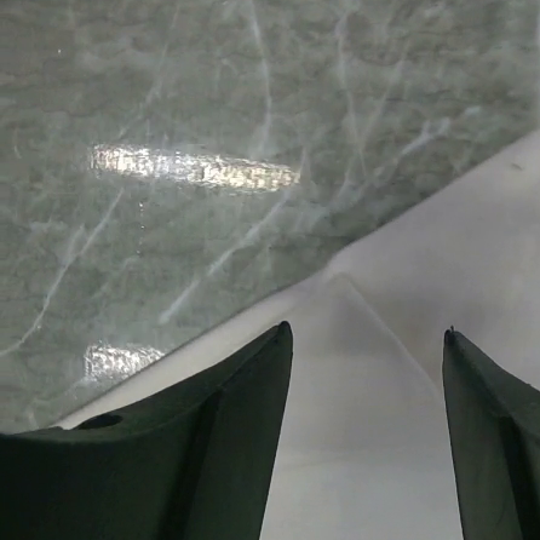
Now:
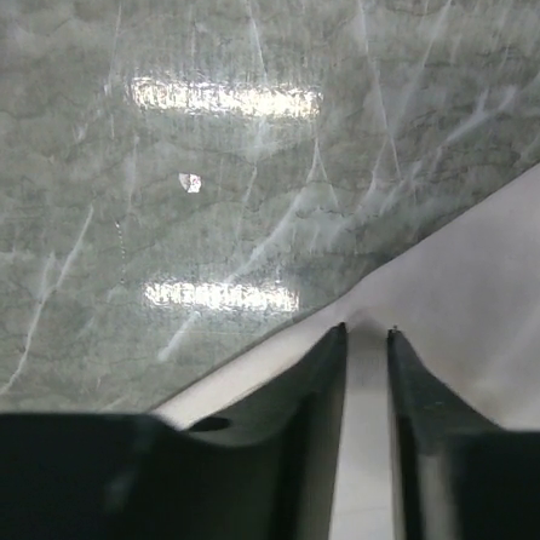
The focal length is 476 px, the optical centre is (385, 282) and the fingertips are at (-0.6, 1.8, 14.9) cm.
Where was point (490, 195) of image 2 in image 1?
[433, 195]
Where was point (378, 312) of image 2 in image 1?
[347, 283]
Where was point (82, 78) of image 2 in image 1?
[130, 90]
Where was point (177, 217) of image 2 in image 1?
[191, 200]
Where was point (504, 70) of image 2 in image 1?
[441, 107]
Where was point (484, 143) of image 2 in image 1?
[428, 157]
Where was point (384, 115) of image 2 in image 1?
[356, 132]
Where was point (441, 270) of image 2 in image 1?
[395, 250]
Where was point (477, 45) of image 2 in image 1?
[422, 88]
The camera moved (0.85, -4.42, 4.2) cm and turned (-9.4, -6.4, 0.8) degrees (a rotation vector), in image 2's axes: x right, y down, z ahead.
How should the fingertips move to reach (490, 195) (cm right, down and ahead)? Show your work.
Same point in image 1: (433, 195)
Lens distortion: small
Without the rotation = (433, 195) rotated by (9.4, 6.4, -0.8) degrees = (489, 107)
Parallax in y = 107 - 195 = -88 px
Pixels from centre = 107 - 282 = -175 px
Depth = (focal length * move down - pixels from centre * move ahead) / parallax = (476 * (-4.42) - (-175) * 4.2) / (-88) = (-2103.92 - (-735)) / (-88) = -1368.92 / (-88) = 15.6 cm
Right of the camera = (x - centre x) * depth / focal length = (490 - 385) * 15.6 / 476 = 3.4 cm
Down from the camera = (y - centre y) * depth / focal length = (195 - 282) * 15.6 / 476 = -2.9 cm
Offset = (right, down, depth) - fingertips = (3.4, -2.9, 15.6) - (-0.6, 1.8, 14.9) = (4.0, -4.7, 0.7) cm
Between the fingers? no
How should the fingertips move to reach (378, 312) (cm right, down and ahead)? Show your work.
Same point in image 1: (347, 283)
Lens distortion: small
Without the rotation = (347, 283) rotated by (9.4, 6.4, -0.8) degrees = (400, 204)
Parallax in y = 204 - 312 = -108 px
Pixels from centre = 204 - 282 = -78 px
Depth = (focal length * move down - pixels from centre * move ahead) / parallax = (476 * (-4.42) - (-78) * 4.2) / (-108) = (-2103.92 - (-327.6)) / (-108) = -1776.32 / (-108) = 16.4 cm
Right of the camera = (x - centre x) * depth / focal length = (378 - 385) * 16.4 / 476 = -0.2 cm
Down from the camera = (y - centre y) * depth / focal length = (312 - 282) * 16.4 / 476 = 1.0 cm
Offset = (right, down, depth) - fingertips = (-0.2, 1.0, 16.4) - (-0.6, 1.8, 14.9) = (0.4, -0.8, 1.5) cm
Between the fingers? no
